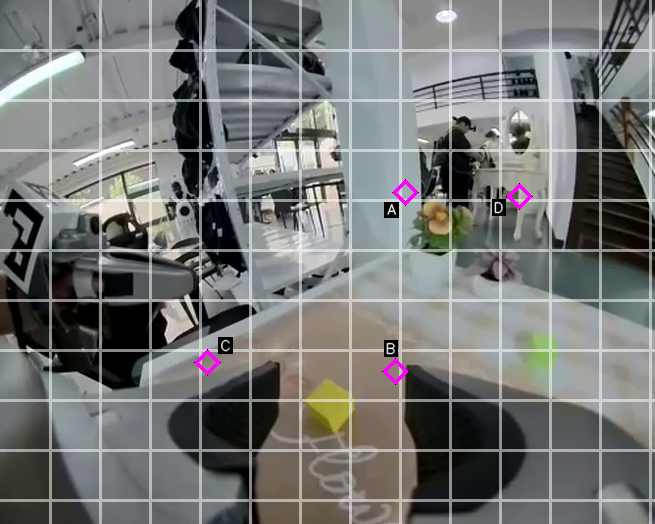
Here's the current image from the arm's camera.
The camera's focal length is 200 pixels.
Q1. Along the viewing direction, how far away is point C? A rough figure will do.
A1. 24 centimeters.

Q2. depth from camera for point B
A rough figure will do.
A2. 19 centimeters.

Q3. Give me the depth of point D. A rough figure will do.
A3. 149 centimeters.

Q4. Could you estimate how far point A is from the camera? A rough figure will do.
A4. 70 centimeters.

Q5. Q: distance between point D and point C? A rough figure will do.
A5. 266 centimeters.

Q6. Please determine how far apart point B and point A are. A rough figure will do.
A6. 68 centimeters.

